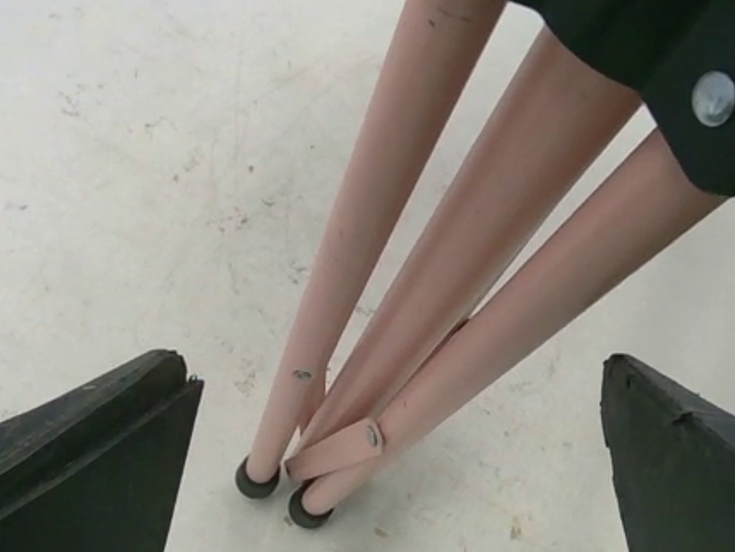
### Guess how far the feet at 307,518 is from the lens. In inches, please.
approx. 13.4 in

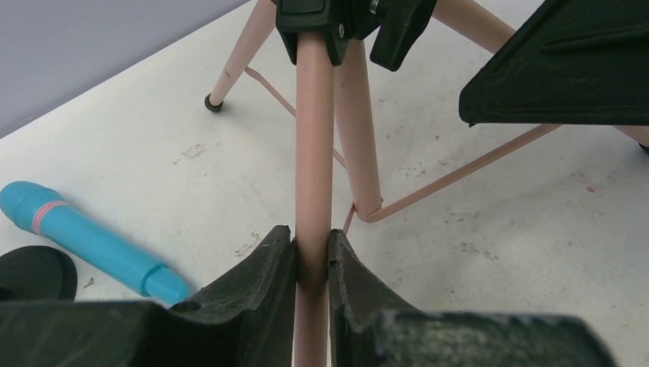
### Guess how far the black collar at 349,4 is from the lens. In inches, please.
approx. 4.7 in

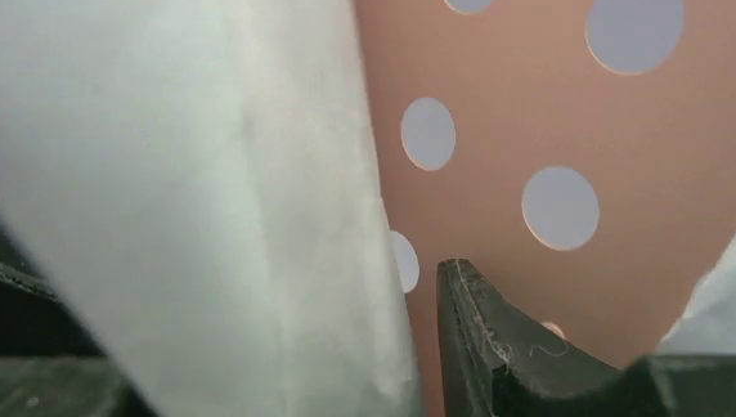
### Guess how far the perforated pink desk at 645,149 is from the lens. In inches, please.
approx. 4.3 in

